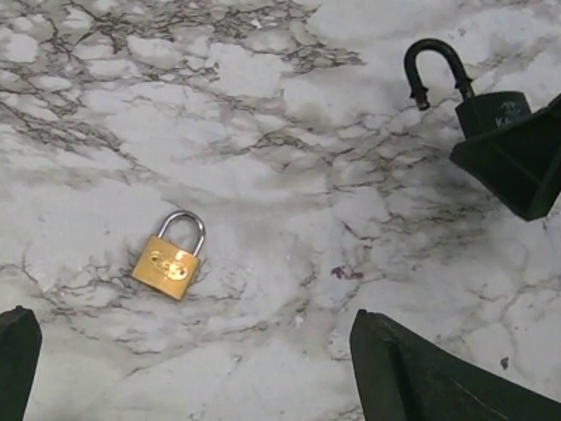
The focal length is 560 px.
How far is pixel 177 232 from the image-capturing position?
14.52 inches

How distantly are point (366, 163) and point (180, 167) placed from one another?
0.474 feet

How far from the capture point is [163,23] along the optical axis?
1.325ft

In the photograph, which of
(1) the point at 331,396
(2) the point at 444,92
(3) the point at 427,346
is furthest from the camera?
(2) the point at 444,92

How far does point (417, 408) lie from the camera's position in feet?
0.347

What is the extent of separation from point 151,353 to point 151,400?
0.029 meters

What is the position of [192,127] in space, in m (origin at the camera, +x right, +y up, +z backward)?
(-0.062, 0.058, -0.392)

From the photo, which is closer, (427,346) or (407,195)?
(427,346)

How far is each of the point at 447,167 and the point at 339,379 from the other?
7.55 inches

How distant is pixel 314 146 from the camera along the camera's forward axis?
42.3 cm

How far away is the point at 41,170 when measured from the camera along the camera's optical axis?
13.67 inches

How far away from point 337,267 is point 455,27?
0.242 meters

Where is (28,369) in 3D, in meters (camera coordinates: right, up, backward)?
(-0.065, -0.041, -0.135)

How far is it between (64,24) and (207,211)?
0.162 meters

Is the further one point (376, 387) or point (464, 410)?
point (376, 387)

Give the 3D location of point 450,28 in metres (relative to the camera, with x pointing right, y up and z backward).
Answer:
(0.141, 0.152, -0.497)

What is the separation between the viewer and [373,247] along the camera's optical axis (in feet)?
1.376

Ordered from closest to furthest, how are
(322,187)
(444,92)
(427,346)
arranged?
1. (427,346)
2. (322,187)
3. (444,92)

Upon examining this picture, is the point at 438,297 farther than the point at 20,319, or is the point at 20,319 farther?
the point at 438,297

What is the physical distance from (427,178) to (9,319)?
37.5 cm

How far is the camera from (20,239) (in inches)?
13.07

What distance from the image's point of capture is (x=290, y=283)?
38.9 cm

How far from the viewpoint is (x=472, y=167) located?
1.261 feet
